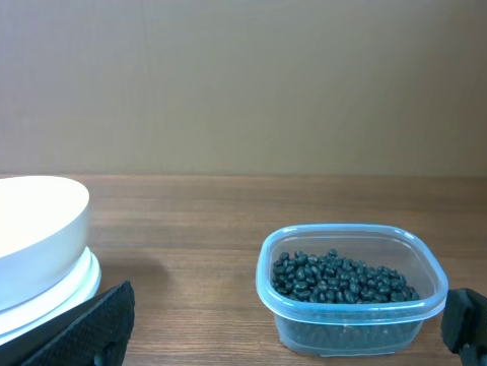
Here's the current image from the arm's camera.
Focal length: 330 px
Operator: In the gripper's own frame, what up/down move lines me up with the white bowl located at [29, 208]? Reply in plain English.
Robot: In gripper coordinates, the vertical correction needed to align with the white bowl located at [29, 208] is 10.6 cm down.
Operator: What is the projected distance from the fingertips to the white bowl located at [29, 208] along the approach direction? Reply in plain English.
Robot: The forward distance from the fingertips along the gripper's axis to the white bowl located at [29, 208] is 24.4 cm.
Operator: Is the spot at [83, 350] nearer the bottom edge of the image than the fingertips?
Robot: Yes.
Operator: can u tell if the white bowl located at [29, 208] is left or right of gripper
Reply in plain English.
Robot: Aligning the TCP with the white bowl located at [29, 208] requires a shift to the left.
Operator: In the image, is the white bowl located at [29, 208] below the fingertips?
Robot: No.
